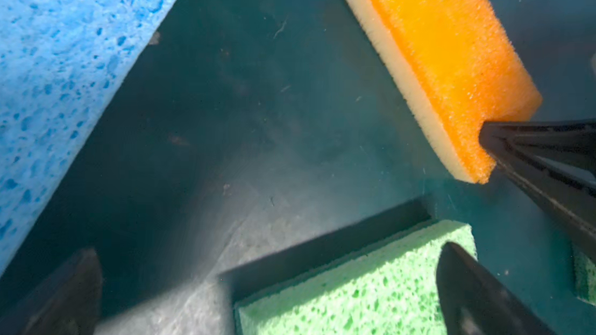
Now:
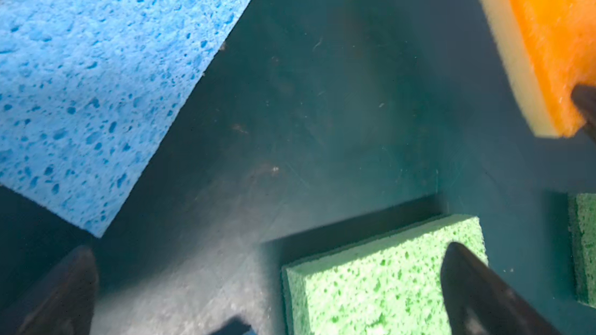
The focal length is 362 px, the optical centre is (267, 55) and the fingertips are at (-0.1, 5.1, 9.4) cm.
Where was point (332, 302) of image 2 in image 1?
out of view
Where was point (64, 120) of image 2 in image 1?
out of view
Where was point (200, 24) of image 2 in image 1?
[116, 15]
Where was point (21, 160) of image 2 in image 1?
out of view
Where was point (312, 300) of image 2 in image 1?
out of view
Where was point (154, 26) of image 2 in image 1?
[50, 21]
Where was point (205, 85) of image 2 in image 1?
[131, 91]
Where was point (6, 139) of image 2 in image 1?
out of view
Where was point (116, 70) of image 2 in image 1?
out of view
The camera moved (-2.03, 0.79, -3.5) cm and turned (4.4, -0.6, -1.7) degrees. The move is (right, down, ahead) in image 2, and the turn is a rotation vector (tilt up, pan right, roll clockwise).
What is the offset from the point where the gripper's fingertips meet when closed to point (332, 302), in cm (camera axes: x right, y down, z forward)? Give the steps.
Match in image 1: out of view, so can't triangulate
Depth by eye ≈ 15.4 cm
Right of the camera ≈ 2.8 cm
Down from the camera ≈ 9.7 cm
From the fingertips = (right, down, depth) - fingertips = (2.8, 9.7, 15.4) - (-0.1, 5.1, 9.4) = (2.9, 4.6, 6.0) cm
If I closed now, would that point be between the fingertips? no
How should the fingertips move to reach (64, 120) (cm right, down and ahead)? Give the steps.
Match in image 1: out of view, so can't triangulate
Depth by eye ≈ 13.0 cm
Right of the camera ≈ -7.3 cm
Down from the camera ≈ 2.1 cm
From the fingertips = (right, down, depth) - fingertips = (-7.3, 2.1, 13.0) - (-0.1, 5.1, 9.4) = (-7.2, -3.0, 3.6) cm
If I closed now, would that point be between the fingertips? no
